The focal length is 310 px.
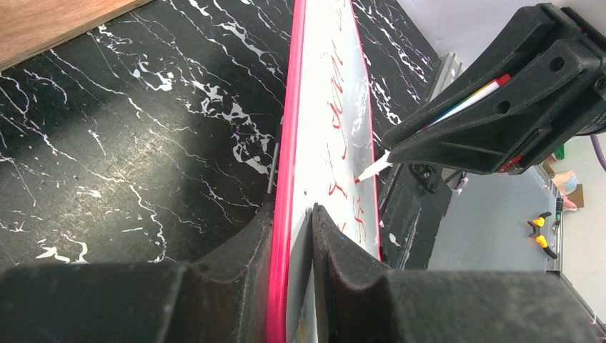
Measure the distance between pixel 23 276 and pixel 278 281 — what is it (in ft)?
0.255

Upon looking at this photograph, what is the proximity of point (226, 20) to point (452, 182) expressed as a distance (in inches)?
19.31

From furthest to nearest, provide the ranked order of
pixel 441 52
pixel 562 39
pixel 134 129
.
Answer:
pixel 441 52
pixel 134 129
pixel 562 39

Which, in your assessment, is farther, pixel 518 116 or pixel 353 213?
pixel 353 213

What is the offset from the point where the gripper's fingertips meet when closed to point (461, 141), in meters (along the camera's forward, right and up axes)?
(0.068, 0.118, 0.041)

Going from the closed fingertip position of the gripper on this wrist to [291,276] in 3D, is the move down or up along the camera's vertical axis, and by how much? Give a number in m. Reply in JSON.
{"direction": "down", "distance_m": 0.020}

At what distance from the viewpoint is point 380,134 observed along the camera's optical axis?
0.512 meters

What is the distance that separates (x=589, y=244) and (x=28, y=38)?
1.229 meters

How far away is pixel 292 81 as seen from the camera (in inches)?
5.90

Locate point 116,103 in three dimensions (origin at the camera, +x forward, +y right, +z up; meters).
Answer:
(0.299, -0.176, 0.070)

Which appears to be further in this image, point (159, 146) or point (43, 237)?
point (159, 146)

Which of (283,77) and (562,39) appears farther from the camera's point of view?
(283,77)

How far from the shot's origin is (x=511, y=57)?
19.0cm

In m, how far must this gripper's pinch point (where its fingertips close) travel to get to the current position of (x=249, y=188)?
0.212

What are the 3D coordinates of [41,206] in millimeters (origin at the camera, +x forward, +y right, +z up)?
(248, -209, -26)

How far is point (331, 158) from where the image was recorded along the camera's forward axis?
0.200 meters

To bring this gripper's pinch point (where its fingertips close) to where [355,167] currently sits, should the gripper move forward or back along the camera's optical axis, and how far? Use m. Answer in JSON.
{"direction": "forward", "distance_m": 0.123}

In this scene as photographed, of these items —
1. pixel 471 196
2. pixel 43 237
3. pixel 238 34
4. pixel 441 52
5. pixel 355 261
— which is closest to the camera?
pixel 355 261

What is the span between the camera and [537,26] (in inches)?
7.00

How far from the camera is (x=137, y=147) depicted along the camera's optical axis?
0.299m

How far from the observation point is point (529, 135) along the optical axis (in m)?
0.199

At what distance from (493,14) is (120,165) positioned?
0.748m

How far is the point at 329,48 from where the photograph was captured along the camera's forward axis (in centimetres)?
23.6

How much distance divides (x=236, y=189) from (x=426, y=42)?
1.906 feet

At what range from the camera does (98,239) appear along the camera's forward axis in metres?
0.264

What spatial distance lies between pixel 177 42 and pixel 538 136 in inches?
13.90

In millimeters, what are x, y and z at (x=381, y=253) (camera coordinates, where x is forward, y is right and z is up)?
(449, 123, -114)
